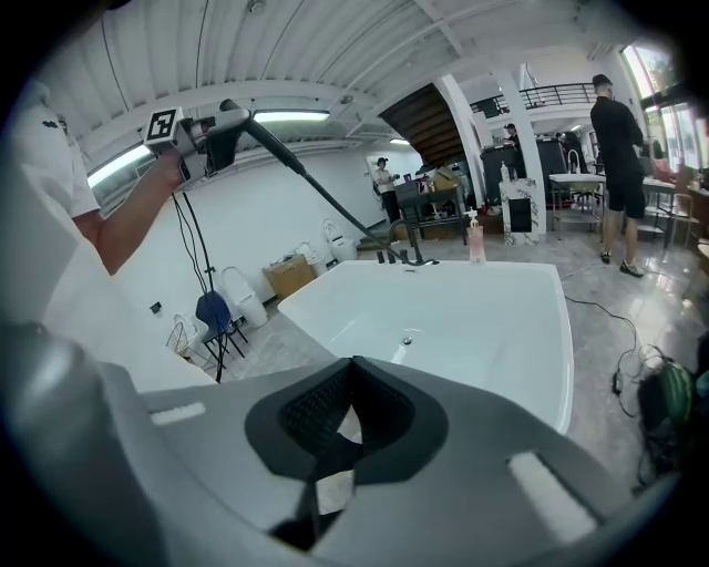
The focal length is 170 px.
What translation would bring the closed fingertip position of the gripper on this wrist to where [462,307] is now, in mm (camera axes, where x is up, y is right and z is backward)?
(-105, 602, -713)

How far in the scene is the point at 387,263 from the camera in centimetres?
116.5

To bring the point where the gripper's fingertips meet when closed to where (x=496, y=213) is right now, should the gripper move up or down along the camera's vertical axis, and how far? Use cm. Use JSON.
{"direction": "up", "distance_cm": 106.4}

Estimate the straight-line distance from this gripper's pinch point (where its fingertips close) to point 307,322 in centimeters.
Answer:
125.7

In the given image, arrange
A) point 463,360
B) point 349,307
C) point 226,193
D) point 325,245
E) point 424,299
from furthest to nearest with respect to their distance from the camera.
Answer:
point 325,245
point 226,193
point 349,307
point 424,299
point 463,360

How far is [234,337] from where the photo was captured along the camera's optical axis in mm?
2275

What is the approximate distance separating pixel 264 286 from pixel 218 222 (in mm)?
1450

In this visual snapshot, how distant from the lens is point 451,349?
87.4cm

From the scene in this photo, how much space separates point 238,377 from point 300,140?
432.5 cm

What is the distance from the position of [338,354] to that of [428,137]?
4788 mm

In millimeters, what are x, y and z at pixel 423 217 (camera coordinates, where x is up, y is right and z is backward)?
(1182, 1345, -2995)

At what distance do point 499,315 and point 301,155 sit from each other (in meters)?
4.295

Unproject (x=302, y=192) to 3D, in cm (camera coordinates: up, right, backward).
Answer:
(186.9, -110.4, -329.6)

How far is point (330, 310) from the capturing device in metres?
1.399

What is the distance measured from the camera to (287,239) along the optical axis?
320.5 cm

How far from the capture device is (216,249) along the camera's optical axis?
7.964 feet

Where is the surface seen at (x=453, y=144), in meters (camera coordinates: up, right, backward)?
(3.252, 2.407, -3.044)

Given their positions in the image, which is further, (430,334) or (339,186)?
(339,186)

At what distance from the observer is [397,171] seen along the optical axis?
5011 millimetres

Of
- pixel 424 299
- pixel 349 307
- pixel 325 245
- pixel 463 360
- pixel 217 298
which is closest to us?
pixel 463 360

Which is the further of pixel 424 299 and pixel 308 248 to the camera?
pixel 308 248

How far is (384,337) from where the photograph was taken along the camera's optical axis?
118.9 cm

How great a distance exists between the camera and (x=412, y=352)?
3.213ft

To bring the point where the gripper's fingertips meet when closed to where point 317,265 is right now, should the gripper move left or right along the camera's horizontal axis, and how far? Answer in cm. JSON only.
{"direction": "left", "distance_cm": 67.1}

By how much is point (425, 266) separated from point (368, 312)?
701mm

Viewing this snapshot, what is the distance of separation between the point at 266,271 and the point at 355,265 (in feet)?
6.841

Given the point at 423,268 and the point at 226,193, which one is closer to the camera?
the point at 423,268
